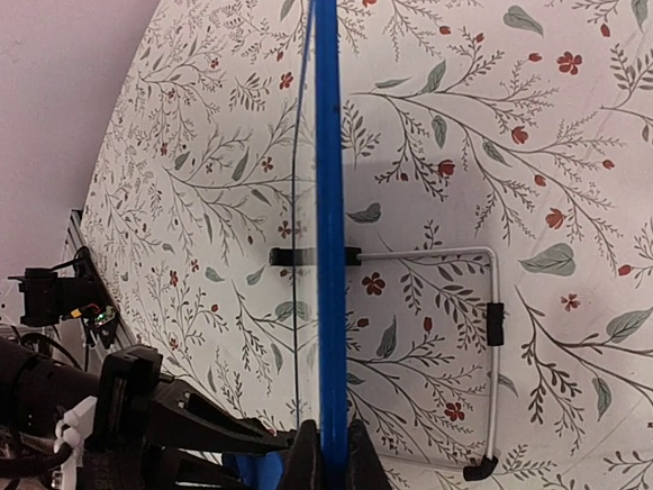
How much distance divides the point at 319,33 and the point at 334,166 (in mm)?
34

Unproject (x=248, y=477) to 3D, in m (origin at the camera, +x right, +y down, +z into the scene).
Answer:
(-0.045, 0.135, 0.192)

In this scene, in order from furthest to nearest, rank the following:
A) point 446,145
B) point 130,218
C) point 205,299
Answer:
point 130,218
point 205,299
point 446,145

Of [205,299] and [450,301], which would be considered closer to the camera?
[450,301]

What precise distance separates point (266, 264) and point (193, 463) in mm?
175

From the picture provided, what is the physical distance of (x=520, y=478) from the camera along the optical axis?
19.5cm

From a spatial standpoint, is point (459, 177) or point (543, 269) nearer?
point (543, 269)

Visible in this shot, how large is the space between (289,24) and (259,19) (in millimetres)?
51

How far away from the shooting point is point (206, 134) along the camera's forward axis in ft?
1.279

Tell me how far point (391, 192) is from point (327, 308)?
197mm

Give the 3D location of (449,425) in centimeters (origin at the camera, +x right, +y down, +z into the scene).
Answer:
(8.1, 12.0, 22.8)

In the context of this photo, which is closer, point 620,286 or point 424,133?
point 620,286

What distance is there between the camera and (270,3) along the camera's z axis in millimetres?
346

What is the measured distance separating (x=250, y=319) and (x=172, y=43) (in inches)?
15.87

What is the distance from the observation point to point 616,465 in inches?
6.27

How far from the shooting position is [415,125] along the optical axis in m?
0.251

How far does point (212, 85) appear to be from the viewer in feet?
1.281

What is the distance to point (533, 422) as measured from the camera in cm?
19.5

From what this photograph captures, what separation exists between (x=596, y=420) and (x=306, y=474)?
20.3 centimetres

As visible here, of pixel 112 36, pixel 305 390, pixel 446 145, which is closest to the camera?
pixel 446 145

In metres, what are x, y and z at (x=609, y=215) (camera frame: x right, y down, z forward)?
(0.161, -0.016, 0.177)

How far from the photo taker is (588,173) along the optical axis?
0.184 metres

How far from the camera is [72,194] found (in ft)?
2.148
